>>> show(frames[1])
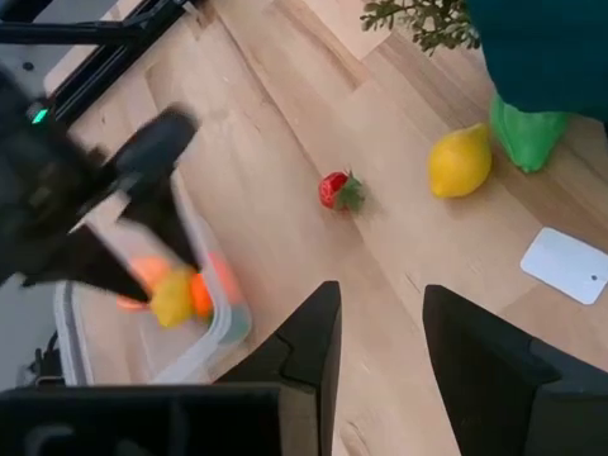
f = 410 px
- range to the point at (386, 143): 14.0 inches
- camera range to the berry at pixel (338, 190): 13.1 inches
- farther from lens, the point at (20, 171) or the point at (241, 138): The point at (241, 138)
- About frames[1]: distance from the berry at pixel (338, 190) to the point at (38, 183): 7.9 inches
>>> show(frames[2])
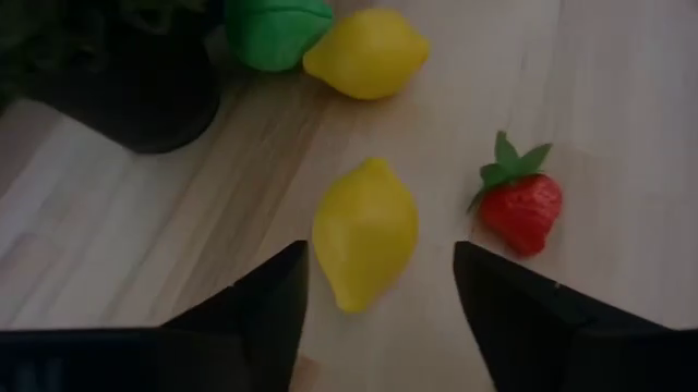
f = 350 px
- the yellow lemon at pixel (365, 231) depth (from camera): 5.2 inches
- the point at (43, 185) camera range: 7.4 inches
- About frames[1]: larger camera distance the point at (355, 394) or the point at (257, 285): The point at (257, 285)
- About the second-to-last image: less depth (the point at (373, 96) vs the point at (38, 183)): The point at (38, 183)
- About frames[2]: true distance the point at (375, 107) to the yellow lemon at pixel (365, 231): 3.7 inches
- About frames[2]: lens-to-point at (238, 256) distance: 6.7 inches
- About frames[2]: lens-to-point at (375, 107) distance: 7.9 inches
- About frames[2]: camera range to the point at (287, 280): 3.2 inches
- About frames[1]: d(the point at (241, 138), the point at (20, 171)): 9.8 inches
